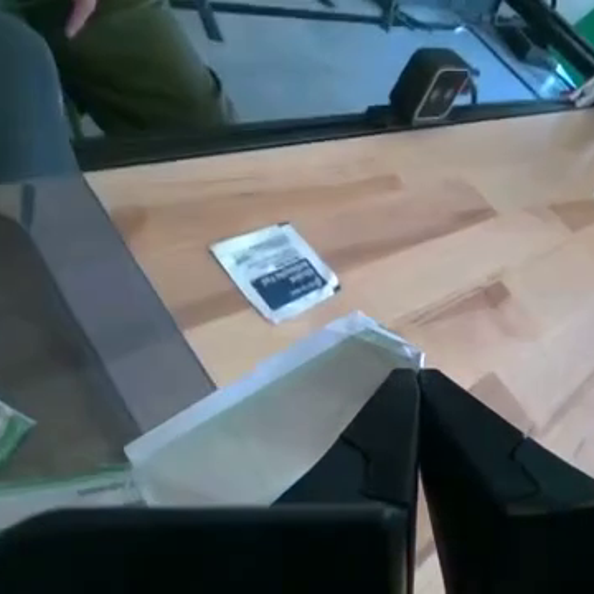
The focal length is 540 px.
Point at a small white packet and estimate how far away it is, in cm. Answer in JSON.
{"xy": [286, 281], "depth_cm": 27.9}
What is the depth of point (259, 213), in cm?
29.9
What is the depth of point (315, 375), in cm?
12.4
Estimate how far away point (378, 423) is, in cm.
7.9
